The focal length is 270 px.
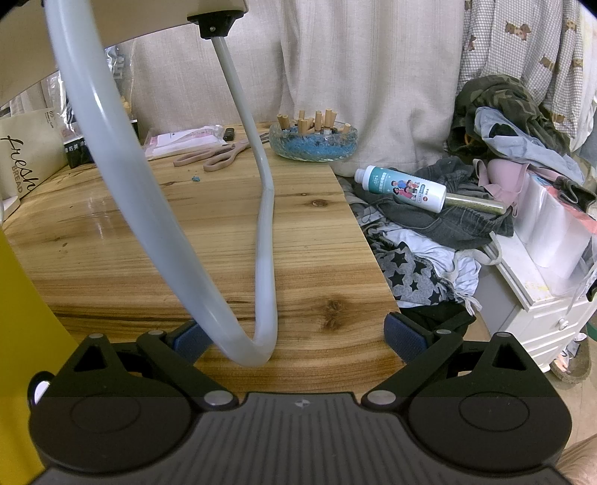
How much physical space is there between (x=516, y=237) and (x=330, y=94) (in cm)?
48.1

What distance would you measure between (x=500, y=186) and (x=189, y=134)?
0.614m

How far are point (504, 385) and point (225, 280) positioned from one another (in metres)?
0.181

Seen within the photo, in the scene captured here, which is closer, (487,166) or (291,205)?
(291,205)

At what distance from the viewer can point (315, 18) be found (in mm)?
418

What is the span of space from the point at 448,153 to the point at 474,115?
135 millimetres

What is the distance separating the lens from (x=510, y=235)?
0.418 metres

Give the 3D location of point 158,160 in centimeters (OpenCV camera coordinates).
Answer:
(-24.5, -16.1, 42.1)

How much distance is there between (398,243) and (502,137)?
0.327 meters

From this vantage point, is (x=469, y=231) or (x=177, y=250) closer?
(x=177, y=250)

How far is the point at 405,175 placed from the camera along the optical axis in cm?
42.0

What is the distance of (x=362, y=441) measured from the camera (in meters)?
0.041

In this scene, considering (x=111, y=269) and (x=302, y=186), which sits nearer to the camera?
(x=111, y=269)

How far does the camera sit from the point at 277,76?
0.537 m

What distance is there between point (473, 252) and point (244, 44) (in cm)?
62.8

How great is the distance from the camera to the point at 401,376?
0.062 m

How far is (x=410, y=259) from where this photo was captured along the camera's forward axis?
377 millimetres

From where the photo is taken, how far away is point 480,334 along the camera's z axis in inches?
13.15

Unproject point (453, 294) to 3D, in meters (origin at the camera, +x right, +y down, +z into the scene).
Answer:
(0.238, 0.064, 0.378)

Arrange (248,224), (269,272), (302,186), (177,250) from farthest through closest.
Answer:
(302,186) > (248,224) > (269,272) > (177,250)

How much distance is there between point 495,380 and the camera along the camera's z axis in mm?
50

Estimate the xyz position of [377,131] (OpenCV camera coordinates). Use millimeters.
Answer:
(176, -272, 558)

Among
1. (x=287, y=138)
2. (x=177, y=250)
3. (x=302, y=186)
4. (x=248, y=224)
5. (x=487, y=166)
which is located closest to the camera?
(x=177, y=250)
